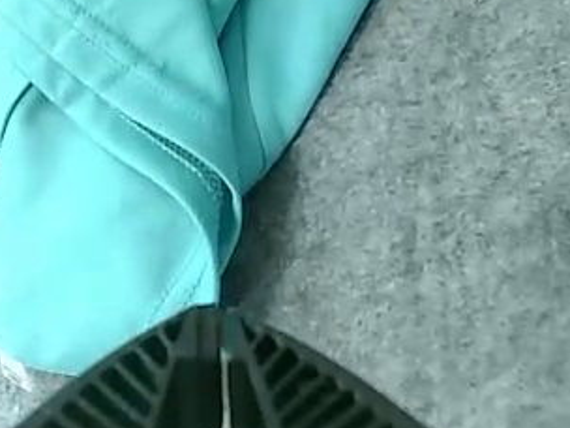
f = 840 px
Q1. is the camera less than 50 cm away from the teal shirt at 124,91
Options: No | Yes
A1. Yes

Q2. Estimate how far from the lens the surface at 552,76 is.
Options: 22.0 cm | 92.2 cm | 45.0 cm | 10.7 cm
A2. 22.0 cm

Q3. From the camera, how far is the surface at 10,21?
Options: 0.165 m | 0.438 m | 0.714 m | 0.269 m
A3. 0.269 m

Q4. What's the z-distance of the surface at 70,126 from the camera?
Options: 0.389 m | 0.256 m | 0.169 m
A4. 0.256 m

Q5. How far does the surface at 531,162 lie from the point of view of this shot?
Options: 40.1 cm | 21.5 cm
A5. 21.5 cm

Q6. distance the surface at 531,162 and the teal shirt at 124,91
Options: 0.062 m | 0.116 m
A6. 0.116 m

